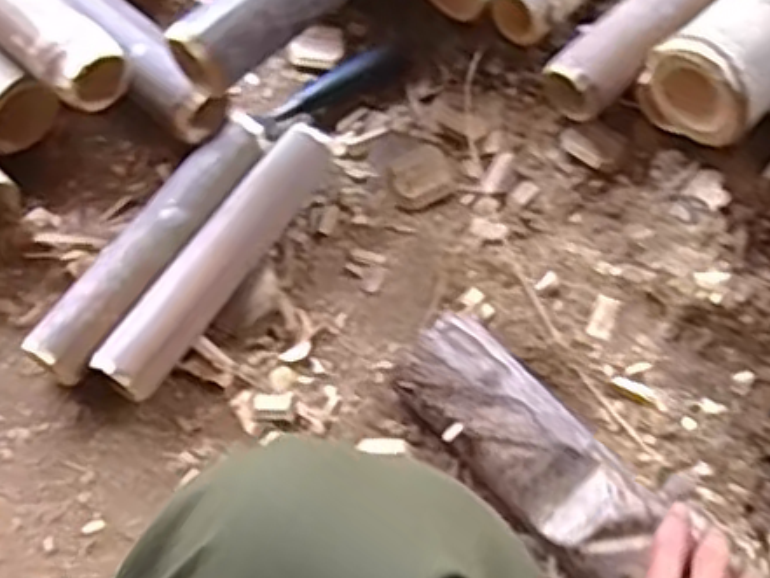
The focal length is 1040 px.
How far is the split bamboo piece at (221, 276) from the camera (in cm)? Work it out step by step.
Edge pixels: (323, 135), (114, 385)
Actual size: about 24.2 cm
Apparent size = sqrt((323 - 114)^2 + (385 - 135)^2) = 326 px
Depth = focal length * actual size / apparent size = 1040 * 24.2 / 326 = 77.2 cm
